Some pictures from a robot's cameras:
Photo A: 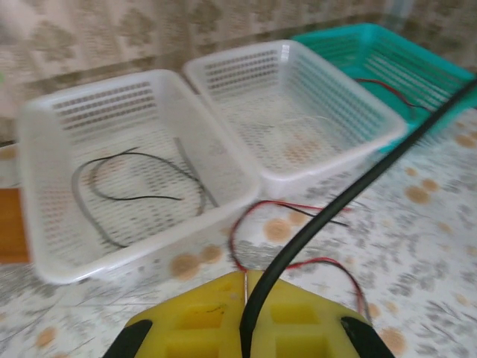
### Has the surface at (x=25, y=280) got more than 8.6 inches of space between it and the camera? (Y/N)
Y

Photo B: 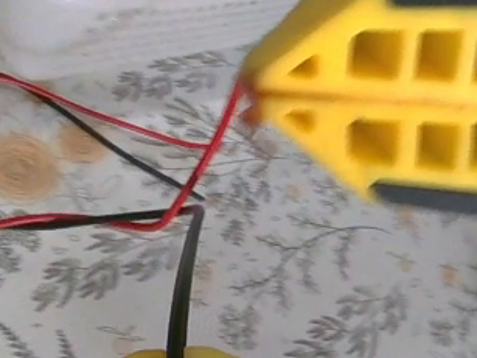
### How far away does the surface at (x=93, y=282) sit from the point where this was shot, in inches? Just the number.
11.4

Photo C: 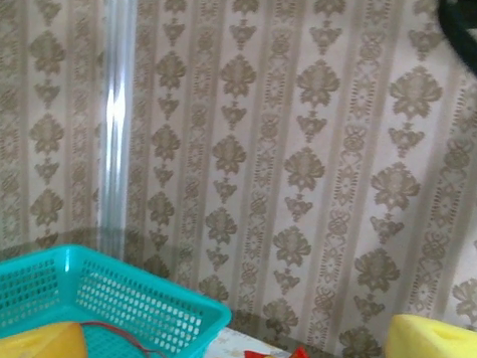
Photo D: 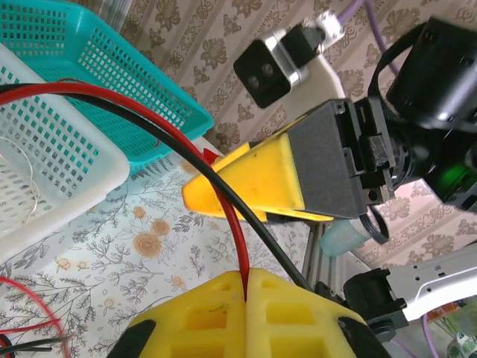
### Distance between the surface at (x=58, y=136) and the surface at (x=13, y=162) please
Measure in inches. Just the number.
2.9

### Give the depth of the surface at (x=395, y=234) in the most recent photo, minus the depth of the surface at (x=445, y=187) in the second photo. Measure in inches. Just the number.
22.6

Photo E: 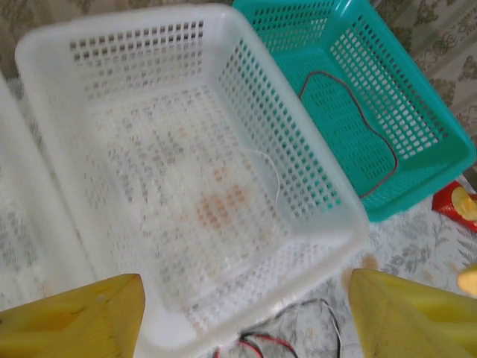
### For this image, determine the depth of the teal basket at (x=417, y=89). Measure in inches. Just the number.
18.0

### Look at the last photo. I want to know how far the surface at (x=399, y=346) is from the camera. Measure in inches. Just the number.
2.6

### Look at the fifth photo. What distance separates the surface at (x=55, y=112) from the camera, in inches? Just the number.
11.0

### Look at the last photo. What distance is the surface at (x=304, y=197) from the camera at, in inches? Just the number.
14.6

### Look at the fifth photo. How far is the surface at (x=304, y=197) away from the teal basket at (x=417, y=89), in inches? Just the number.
10.8

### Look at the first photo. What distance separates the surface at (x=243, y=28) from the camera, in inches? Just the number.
25.1

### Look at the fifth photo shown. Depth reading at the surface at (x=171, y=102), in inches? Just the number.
16.5

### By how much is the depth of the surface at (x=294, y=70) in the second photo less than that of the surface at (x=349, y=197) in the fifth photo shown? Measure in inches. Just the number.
7.3

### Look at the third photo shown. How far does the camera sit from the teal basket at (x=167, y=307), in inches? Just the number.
23.1

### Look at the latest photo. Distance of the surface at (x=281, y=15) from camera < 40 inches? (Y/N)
Y

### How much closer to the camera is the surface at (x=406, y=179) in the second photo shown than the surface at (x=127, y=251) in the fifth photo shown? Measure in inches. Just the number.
7.0

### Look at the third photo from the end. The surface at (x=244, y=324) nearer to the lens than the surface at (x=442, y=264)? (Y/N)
N

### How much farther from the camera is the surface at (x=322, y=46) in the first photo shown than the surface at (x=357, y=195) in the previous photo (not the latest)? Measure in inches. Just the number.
21.8

